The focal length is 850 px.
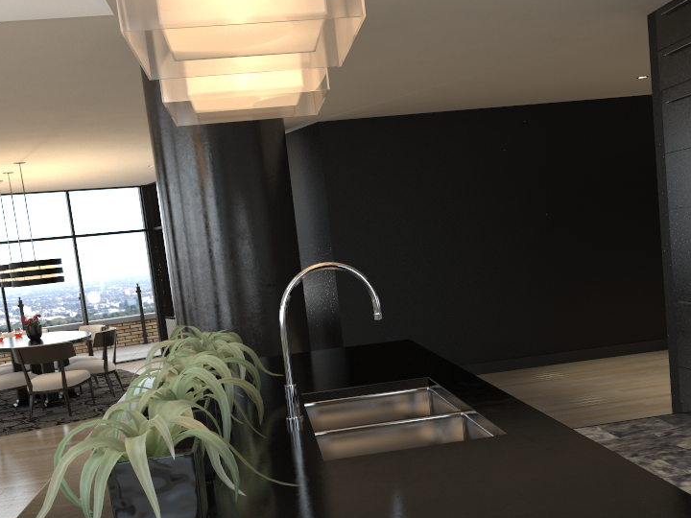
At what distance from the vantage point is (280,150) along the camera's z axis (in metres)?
5.04

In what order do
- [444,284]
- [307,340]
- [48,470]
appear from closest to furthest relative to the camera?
[307,340], [48,470], [444,284]

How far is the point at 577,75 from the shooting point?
7356 mm

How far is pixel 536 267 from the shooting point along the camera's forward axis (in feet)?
29.1

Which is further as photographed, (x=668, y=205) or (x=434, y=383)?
(x=668, y=205)

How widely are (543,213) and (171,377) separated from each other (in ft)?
23.6

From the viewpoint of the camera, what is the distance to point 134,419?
58.9 inches

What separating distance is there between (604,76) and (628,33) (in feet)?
5.69

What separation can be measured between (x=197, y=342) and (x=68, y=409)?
6990 millimetres

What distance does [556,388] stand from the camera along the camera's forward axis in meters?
7.58

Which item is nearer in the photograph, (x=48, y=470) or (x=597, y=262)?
(x=48, y=470)

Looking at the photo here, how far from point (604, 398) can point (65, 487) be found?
6162mm

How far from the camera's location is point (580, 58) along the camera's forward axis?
6580 millimetres

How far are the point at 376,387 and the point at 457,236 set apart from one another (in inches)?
242

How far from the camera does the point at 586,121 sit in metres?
8.91

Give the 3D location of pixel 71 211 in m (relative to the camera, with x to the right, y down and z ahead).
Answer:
(-4.13, -0.69, 13.26)

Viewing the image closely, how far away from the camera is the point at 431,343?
8746 mm

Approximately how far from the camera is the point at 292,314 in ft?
16.3

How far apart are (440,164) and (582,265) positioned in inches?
73.3

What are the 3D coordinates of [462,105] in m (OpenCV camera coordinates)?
(1.16, -1.50, 8.52)

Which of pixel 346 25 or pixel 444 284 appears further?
pixel 444 284

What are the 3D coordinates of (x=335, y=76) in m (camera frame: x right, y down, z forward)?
(-0.07, -1.33, 6.39)

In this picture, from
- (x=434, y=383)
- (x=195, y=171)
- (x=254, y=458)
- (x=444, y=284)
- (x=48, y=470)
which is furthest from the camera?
(x=444, y=284)
